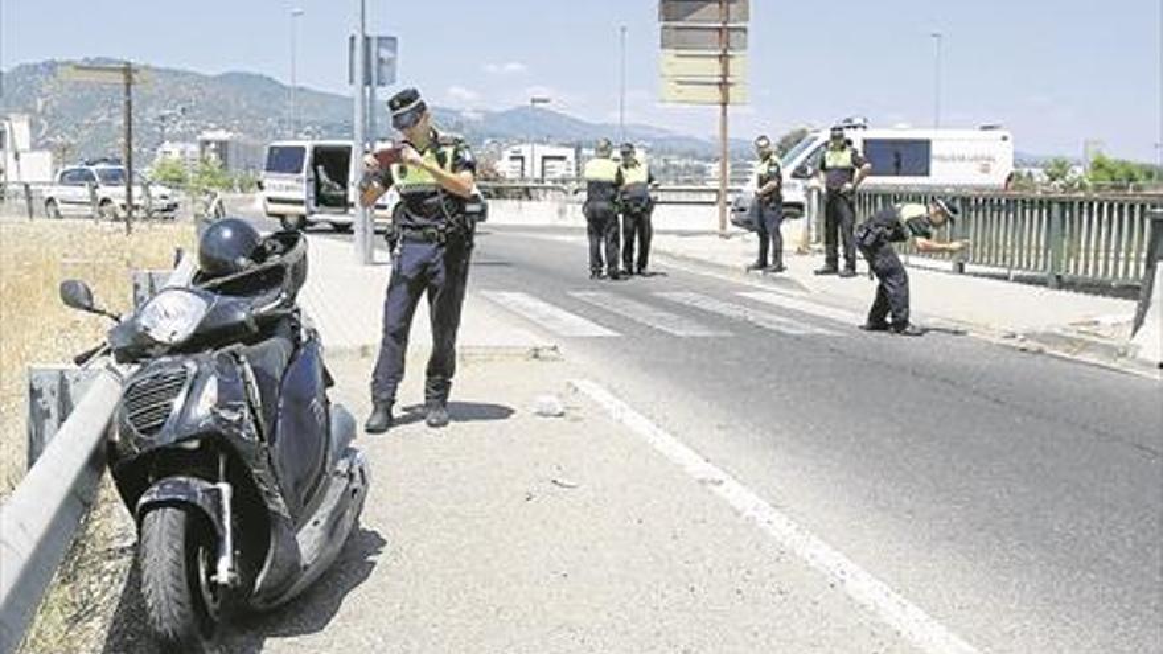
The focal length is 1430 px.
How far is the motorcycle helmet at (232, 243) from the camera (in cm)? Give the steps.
Opposite edges: (197, 247), (259, 247)
Physical span: about 21.9 cm
Apparent span = 259 - 197 = 62 px
Depth = focal length * physical span / apparent span = 1430 * 21.9 / 62 = 505.1 cm
